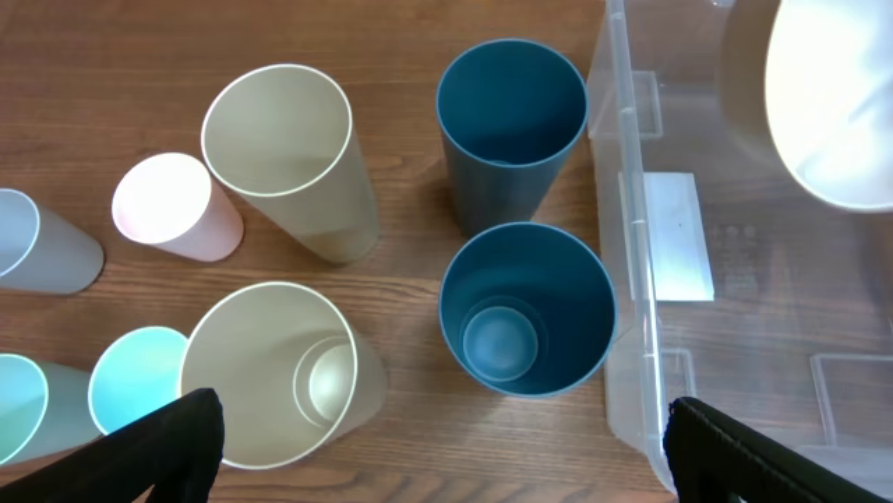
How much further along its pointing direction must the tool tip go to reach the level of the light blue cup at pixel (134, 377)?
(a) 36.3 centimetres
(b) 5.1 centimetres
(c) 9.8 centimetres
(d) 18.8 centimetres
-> d
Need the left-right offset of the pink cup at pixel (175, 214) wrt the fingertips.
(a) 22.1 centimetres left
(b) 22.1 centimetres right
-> a
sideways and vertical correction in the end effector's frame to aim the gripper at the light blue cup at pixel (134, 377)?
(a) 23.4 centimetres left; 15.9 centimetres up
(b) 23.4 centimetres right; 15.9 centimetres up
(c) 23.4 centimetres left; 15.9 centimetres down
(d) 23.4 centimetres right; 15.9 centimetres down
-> c
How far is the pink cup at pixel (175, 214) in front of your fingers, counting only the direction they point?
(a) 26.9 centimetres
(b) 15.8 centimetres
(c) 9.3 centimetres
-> a
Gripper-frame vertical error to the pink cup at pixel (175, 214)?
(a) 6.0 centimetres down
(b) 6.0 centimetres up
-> a
